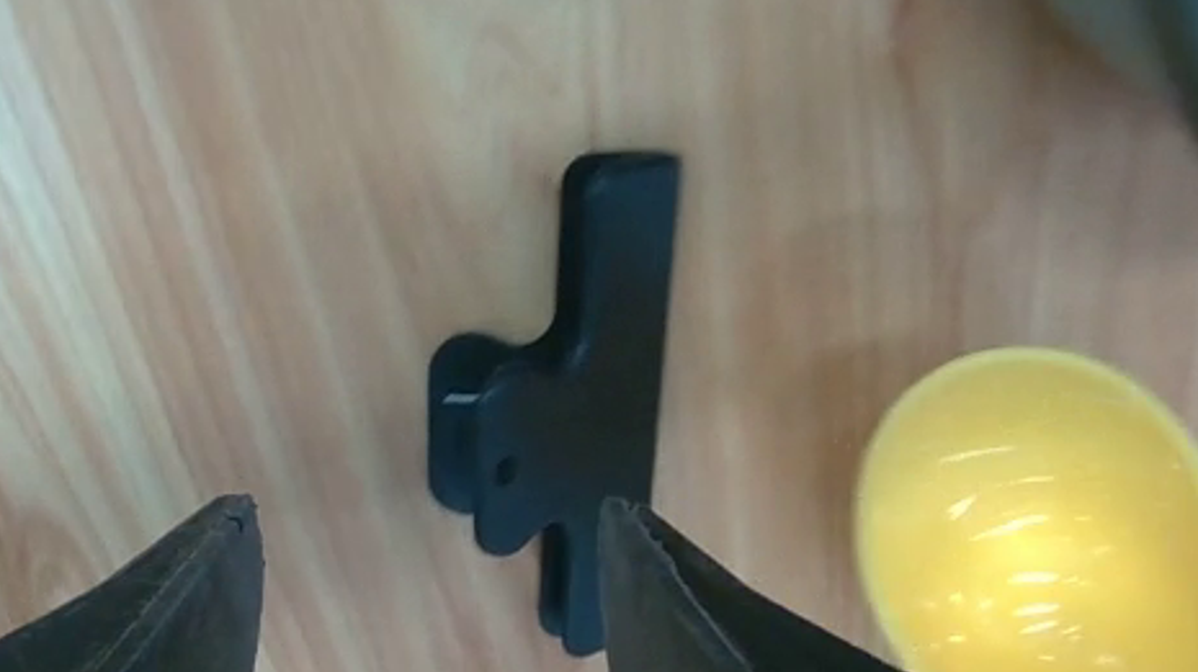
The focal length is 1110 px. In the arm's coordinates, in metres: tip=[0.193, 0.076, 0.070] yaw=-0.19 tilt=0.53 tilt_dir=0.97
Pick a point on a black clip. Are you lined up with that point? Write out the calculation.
Black clip: at (539, 408)
Where the gripper would land: (333, 372)
Error right in the picture ≈ 0.036 m
Error up in the picture ≈ -0.006 m
Picture right, in the arm's axes = (cos(yaw), sin(yaw)) = (cos(-0.19), sin(-0.19)) = (0.982, -0.189)
Picture up, in the arm's axes = (-sin(yaw), cos(yaw)) = (0.189, 0.982)
Move = error right × picture right + error up × picture up = 0.036 × (0.982, -0.189) + (-0.006) × (0.189, 0.982) = (0.034, -0.013) m
New position = tip + move = (0.193, 0.076) + (0.034, -0.013) = (0.227, 0.063) m
Length of the move = √(0.034² + (-0.013)²) = 0.036 m
Lined up (within 0.02 m)? 0.036 ≥ 0.02, so no
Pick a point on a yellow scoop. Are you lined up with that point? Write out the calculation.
Yellow scoop: at (1042, 526)
Where the gripper would land: (333, 372)
Error right in the picture ≈ 0.139 m
Error up in the picture ≈ -0.038 m
Picture right, in the arm's axes = (cos(yaw), sin(yaw)) = (cos(-0.19), sin(-0.19)) = (0.982, -0.189)
Picture up, in the arm's axes = (-sin(yaw), cos(yaw)) = (0.189, 0.982)
Move = error right × picture right + error up × picture up = 0.139 × (0.982, -0.189) + (-0.038) × (0.189, 0.982) = (0.129, -0.064) m
New position = tip + move = (0.193, 0.076) + (0.129, -0.064) = (0.322, 0.012) m
Length of the move = √(0.129² + (-0.064)²) = 0.144 m
Lined up (within 0.02 m)? 0.144 ≥ 0.02, so no
